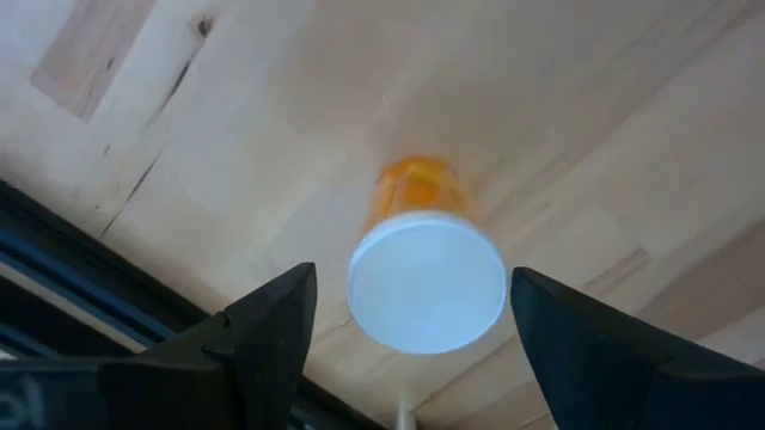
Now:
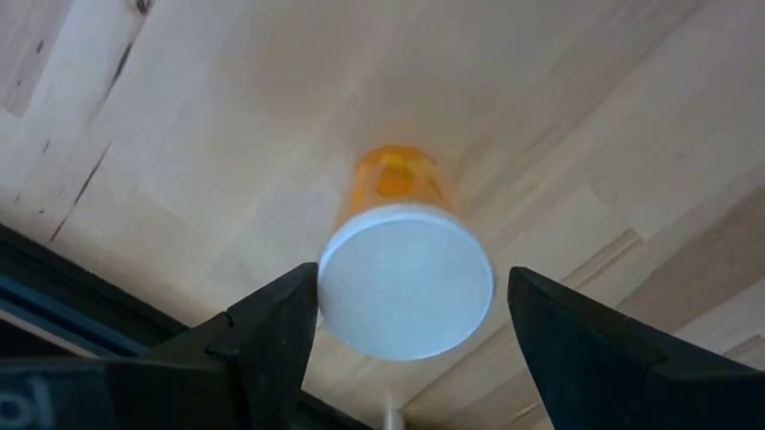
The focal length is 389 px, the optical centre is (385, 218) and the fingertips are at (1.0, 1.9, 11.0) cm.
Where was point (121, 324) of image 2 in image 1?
[158, 313]
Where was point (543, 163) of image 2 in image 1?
[558, 182]
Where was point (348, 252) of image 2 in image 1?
[375, 254]
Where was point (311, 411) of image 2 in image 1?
[328, 407]
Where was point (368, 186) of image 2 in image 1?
[395, 194]
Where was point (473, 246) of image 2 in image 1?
[490, 252]
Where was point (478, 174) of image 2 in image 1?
[497, 189]
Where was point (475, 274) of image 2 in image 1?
[489, 278]
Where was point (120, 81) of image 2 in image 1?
[176, 95]
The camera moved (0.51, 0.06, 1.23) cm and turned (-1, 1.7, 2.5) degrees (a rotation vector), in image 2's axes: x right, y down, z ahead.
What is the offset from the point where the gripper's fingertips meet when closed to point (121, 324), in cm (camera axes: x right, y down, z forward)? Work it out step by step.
In image 1: (158, 313)
Lens distortion: small
Without the rotation = (158, 313) rotated by (1, -1.7, -2.5) degrees = (148, 318)
Shift in x = 148 - 121 = 27 px
Pixels from centre = 148 - 385 = -237 px
Depth = (focal length × move right - pixels from centre × move ahead) / shift = (389 × 0.51 - (-237) × 1.23) / 27 = (198.39 - (-291.51)) / 27 = 489.9 / 27 = 18.1 cm
Right of the camera ≈ -12.5 cm
Down from the camera ≈ 5.0 cm
Offset = (right, down, depth) - fingertips = (-12.5, 5.0, 18.1) - (1.0, 1.9, 11.0) = (-13.5, 3.1, 7.1) cm
Between the fingers? no
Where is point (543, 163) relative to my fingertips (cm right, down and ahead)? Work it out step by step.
In image 1: (558, 182)
Lens distortion: small
Without the rotation = (558, 182) rotated by (1, -1.7, -2.5) degrees = (543, 168)
Shift in y = 168 - 163 = 5 px, too small to triangulate
Estimated depth ≈ 14.8 cm
Right of the camera = (x - centre x) × depth / focal length = (543 - 385) × 14.8 / 389 = 6.0 cm
Down from the camera = (y - centre y) × depth / focal length = (163 - 218) × 14.8 / 389 = -2.1 cm
Offset = (right, down, depth) - fingertips = (6.0, -2.1, 14.8) - (1.0, 1.9, 11.0) = (5.0, -4.0, 3.8) cm
Between the fingers? no
